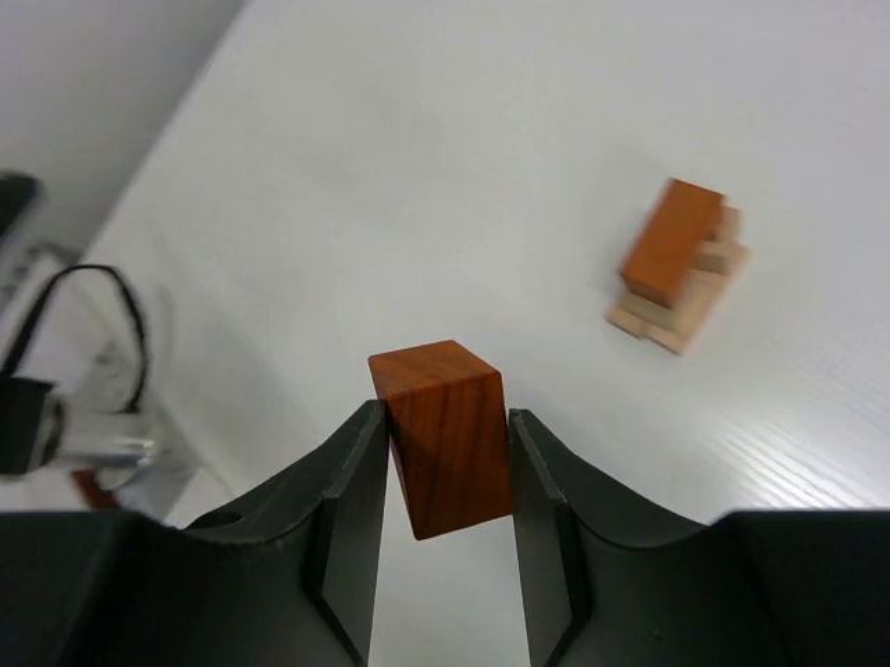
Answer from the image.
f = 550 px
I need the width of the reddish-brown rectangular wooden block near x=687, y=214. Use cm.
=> ~2.8 cm
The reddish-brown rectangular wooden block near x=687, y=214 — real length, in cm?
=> ~6.3 cm
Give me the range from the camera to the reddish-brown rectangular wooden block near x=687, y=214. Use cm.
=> ~28.2 cm
